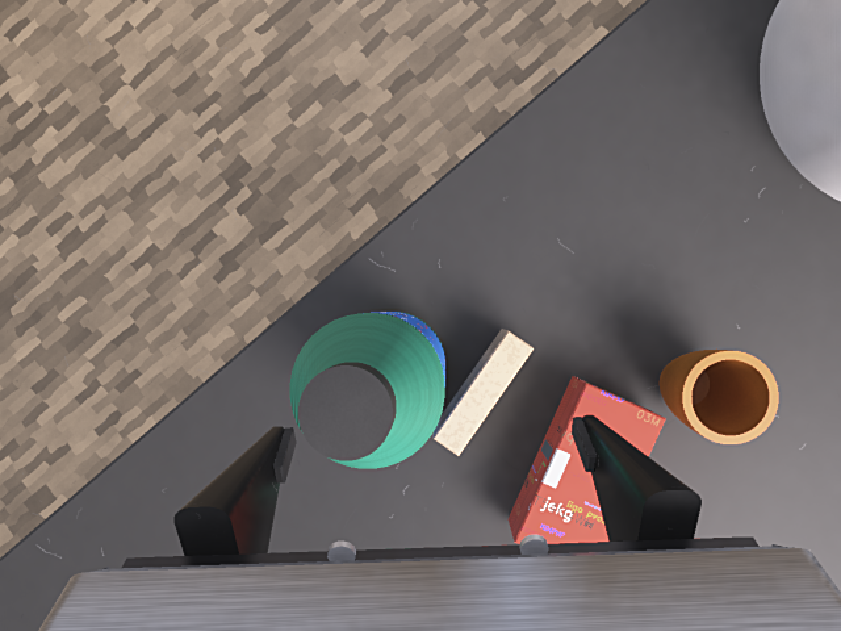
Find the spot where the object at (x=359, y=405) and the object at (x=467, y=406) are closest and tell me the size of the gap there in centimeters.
1
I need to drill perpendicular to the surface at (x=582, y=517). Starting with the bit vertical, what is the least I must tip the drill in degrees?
0
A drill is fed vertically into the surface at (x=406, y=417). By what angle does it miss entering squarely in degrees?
61
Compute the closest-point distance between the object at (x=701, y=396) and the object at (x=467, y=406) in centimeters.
7
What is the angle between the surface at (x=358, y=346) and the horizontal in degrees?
61
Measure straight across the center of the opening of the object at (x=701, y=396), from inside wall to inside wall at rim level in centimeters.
4
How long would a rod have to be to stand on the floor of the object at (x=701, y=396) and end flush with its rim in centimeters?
5
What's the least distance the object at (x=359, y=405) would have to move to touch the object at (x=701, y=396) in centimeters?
11
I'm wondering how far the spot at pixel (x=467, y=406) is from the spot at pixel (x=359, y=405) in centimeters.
13
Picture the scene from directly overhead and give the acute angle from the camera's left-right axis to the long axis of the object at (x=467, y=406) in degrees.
55
